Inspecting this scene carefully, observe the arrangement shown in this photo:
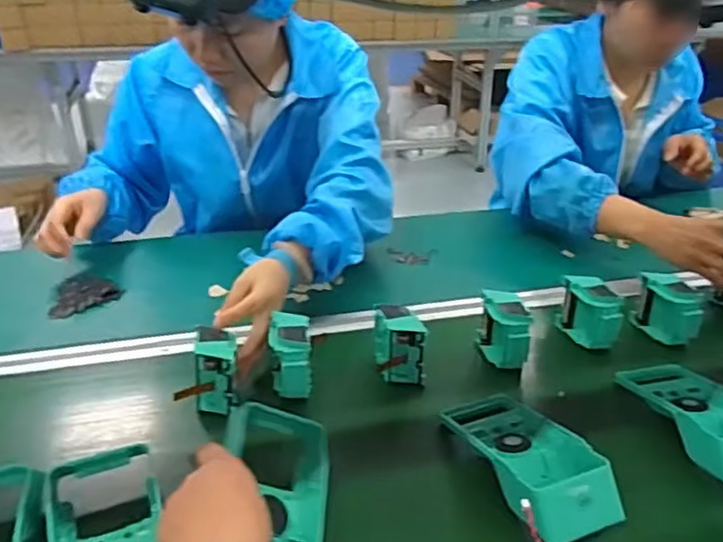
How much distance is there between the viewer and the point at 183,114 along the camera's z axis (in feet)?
3.366

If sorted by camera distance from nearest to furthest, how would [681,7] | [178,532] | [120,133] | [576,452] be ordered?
[178,532]
[576,452]
[681,7]
[120,133]

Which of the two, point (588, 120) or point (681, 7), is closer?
point (681, 7)

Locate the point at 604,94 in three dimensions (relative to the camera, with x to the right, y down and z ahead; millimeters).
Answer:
(425, -309, 1107)

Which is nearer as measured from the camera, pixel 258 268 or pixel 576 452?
pixel 576 452

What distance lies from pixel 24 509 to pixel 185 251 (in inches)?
23.36

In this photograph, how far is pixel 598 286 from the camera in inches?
29.66

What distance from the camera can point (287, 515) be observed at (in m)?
0.533

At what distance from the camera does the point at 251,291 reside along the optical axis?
28.36 inches

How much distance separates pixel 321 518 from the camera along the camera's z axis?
530 mm

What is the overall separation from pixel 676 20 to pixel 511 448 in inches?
29.38

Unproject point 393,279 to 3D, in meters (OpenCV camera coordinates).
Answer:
(0.047, 0.012, 0.938)

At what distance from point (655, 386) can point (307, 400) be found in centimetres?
37.5

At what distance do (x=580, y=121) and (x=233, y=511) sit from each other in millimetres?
926

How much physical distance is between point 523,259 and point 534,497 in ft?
1.664

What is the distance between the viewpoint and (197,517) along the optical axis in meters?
0.441

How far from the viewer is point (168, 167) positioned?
3.543 feet

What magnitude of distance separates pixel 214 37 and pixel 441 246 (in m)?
0.448

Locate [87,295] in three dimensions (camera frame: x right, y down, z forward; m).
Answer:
(-0.363, 0.032, 0.882)

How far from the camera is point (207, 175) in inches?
41.17

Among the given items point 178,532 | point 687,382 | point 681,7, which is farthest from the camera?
point 681,7

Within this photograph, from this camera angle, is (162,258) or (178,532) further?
(162,258)

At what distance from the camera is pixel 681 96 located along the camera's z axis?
1.145 m
